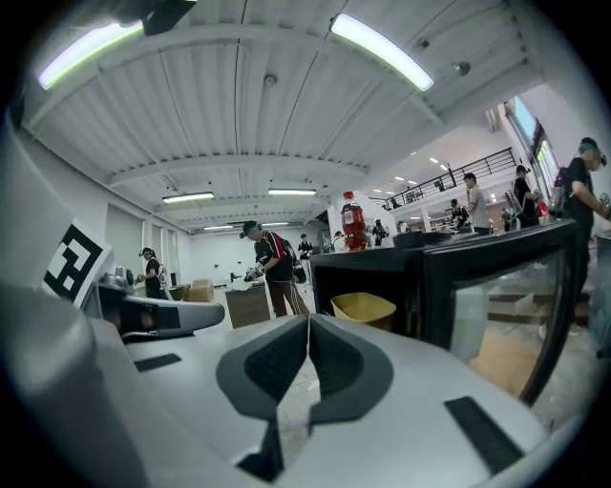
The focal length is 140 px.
1. Point to a red bottle, then give the depth in feet. Answer N/A if you can't see it.
(353, 222), 1.2 feet
